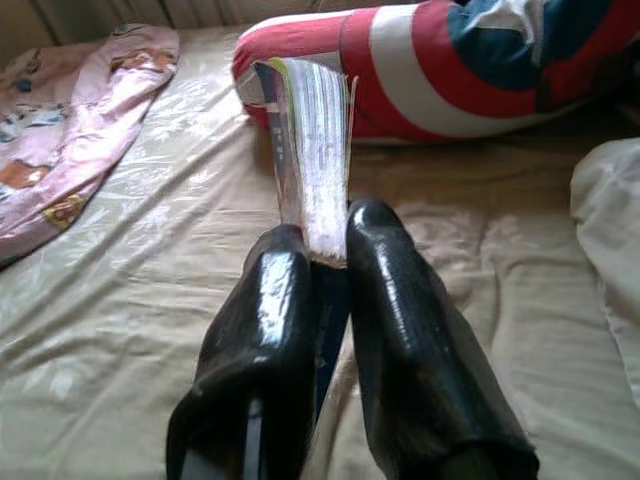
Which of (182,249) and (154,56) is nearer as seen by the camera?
(182,249)

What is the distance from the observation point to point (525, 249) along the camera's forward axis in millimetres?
493

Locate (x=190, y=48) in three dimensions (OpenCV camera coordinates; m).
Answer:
(-0.392, -0.602, 1.254)

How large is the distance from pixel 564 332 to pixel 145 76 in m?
1.033

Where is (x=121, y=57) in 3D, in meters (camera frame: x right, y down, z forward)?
(-0.540, -0.508, 1.111)

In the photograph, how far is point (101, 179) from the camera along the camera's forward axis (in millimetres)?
760

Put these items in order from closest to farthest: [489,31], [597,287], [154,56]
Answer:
[597,287], [489,31], [154,56]

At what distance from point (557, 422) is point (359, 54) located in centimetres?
51.6

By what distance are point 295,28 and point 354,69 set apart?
14.1cm

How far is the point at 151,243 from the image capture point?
0.622 metres

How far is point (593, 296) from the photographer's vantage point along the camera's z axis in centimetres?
42.5

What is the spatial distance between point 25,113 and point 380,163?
3.074 ft

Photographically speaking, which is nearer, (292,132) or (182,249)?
(292,132)

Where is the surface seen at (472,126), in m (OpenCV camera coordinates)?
(0.235, -0.167, 0.588)

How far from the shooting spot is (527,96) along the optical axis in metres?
0.543

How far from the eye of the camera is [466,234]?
0.529 metres

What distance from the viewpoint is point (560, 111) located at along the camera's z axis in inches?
22.60

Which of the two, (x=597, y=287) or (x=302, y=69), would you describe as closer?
(x=302, y=69)

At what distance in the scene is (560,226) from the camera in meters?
0.500

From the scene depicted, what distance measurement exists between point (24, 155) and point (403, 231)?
1033mm

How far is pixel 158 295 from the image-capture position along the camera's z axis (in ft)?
1.783

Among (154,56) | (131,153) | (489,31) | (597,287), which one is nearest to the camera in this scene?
(597,287)
